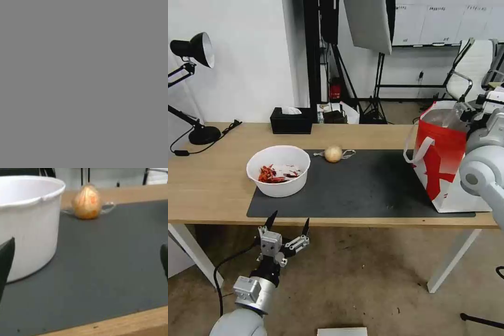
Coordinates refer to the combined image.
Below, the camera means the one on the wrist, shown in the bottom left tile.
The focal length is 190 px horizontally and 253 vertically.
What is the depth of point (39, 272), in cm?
29.7
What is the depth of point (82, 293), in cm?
25.6
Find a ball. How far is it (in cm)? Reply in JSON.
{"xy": [87, 202], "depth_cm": 47.8}
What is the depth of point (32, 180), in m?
0.406
